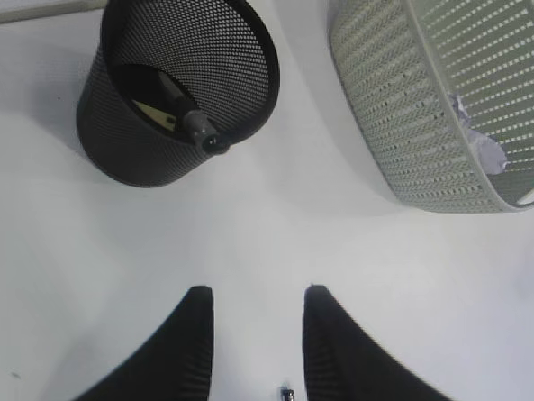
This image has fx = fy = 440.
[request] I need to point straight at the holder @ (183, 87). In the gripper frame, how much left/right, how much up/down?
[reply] Go 45 mm to the left and 41 mm up.
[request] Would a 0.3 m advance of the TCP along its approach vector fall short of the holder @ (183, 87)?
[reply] No
